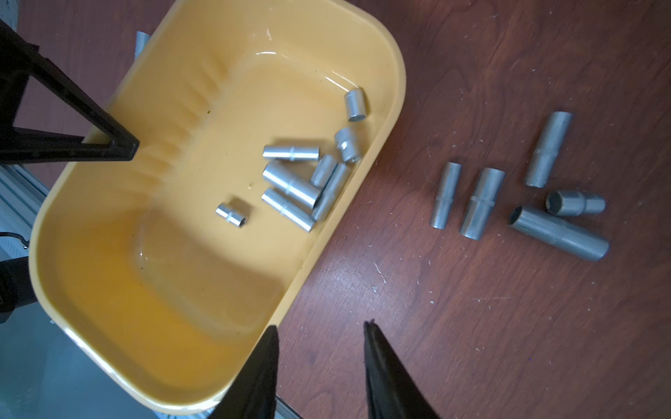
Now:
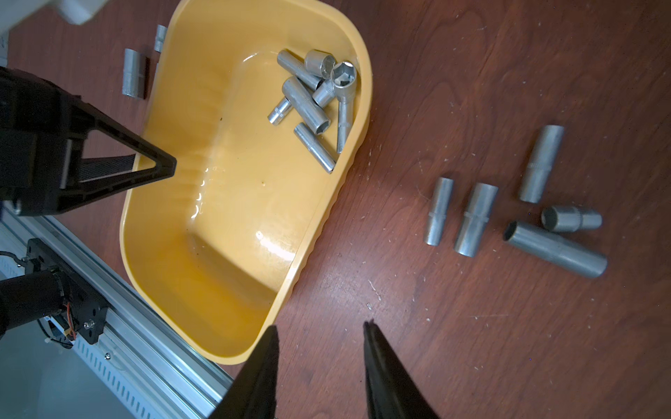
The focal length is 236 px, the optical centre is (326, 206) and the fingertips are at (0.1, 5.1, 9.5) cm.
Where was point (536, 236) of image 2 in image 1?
[541, 220]
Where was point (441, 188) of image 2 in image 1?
[449, 173]
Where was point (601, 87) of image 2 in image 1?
[609, 75]
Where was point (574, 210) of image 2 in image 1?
[578, 195]
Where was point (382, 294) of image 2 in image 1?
[388, 277]
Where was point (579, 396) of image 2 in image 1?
[576, 376]
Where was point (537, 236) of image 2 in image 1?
[542, 220]
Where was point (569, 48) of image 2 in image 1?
[579, 37]
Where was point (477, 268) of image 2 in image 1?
[481, 252]
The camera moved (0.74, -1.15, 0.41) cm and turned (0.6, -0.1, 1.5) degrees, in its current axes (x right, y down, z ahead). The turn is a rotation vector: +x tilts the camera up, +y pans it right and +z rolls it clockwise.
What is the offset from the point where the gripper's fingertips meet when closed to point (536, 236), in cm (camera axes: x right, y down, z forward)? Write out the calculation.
Match in image 1: (541, 220)
Lens distortion: small
Corrected for the turn = (541, 220) rotated by (-0.6, 0.1, -1.5) degrees = (542, 217)
Disparity in y = 217 - 236 = -19 px
Pixels from centre = 217 - 206 = 11 px
Depth = (focal length * move down - pixels from centre * move ahead) / disparity = (236 * (-1.15) - 11 * 0.41) / (-19) = (-271.4 - 4.51) / (-19) = -275.91 / (-19) = 14.5 cm
Right of the camera ~ 13.0 cm
Down from the camera ~ 1.7 cm
Offset = (right, down, depth) - fingertips = (13.0, 1.7, 14.5) - (0.1, 5.1, 9.5) = (12.9, -3.4, 5.0) cm
Between the fingers? no
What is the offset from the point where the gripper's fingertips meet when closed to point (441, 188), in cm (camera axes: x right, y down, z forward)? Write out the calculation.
Match in image 1: (449, 173)
Lens distortion: small
Corrected for the turn = (449, 173) rotated by (-0.6, 0.1, -1.5) degrees = (448, 172)
Disparity in y = 172 - 188 = -16 px
Pixels from centre = 172 - 206 = -34 px
Depth = (focal length * move down - pixels from centre * move ahead) / disparity = (236 * (-1.15) - (-34) * 0.41) / (-16) = (-271.4 - (-13.94)) / (-16) = -257.46 / (-16) = 16.1 cm
Right of the camera = (x - centre x) * depth / focal length = (441 - 326) * 16.1 / 236 = 7.8 cm
Down from the camera = (y - centre y) * depth / focal length = (188 - 206) * 16.1 / 236 = -1.2 cm
Offset = (right, down, depth) - fingertips = (7.8, -1.2, 16.1) - (0.1, 5.1, 9.5) = (7.7, -6.3, 6.6) cm
Between the fingers? no
